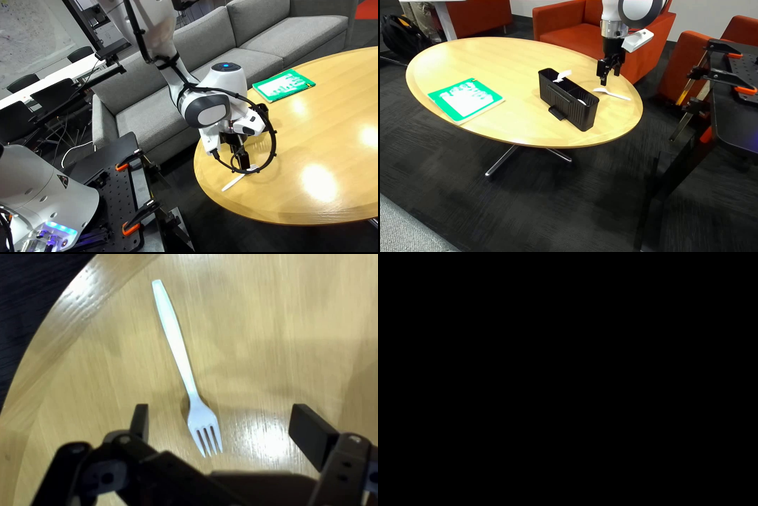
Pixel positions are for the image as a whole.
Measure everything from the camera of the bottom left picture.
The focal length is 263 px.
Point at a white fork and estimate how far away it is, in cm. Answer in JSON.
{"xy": [181, 356], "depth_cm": 21.9}
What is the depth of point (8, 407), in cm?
23.9
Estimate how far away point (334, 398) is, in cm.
22.7
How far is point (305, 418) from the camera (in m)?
0.14
